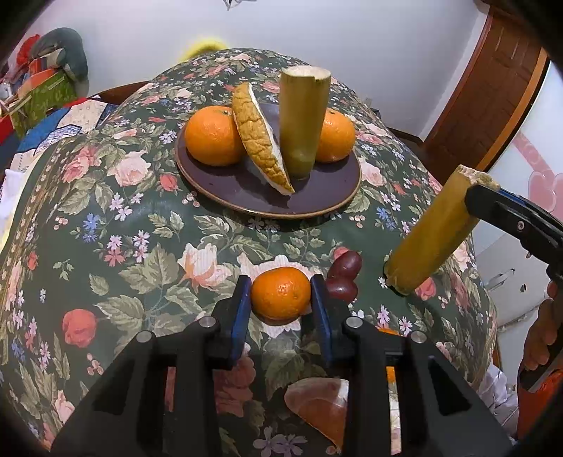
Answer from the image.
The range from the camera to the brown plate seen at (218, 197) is 15.5cm.
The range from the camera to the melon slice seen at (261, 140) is 14.4cm.
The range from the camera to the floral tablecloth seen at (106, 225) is 12.5cm.
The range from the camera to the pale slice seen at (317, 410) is 8.1cm.
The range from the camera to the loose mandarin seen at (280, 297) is 10.2cm.
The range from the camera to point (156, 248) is 12.9cm.
